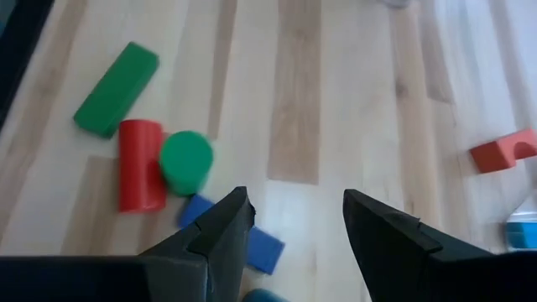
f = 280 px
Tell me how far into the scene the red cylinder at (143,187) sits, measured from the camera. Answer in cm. Roughly 17.2 cm
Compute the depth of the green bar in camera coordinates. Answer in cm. Roughly 18.8 cm
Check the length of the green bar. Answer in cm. Roughly 7.4 cm
